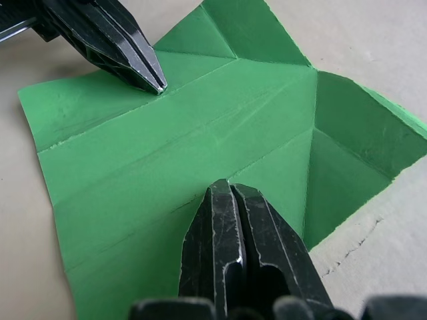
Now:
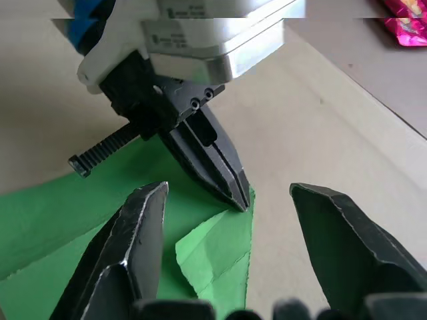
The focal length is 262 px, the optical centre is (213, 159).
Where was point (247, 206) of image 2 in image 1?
moved
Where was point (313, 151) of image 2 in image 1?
out of view
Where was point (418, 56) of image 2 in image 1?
out of view
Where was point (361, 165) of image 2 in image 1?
out of view
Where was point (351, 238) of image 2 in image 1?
on the gripper
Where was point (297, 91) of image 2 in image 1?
out of view
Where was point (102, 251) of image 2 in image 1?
on the gripper
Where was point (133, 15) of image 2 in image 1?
out of view
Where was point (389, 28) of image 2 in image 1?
out of view
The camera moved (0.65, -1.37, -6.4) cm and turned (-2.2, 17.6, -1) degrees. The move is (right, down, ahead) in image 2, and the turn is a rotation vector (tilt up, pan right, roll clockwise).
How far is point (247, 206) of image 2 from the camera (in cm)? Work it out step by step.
Match in image 1: it moved, so can't triangulate
Depth by eye ≈ 17.1 cm
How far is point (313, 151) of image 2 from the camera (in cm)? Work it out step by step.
Match in image 1: out of view, so can't triangulate
Depth by eye ≈ 21.5 cm
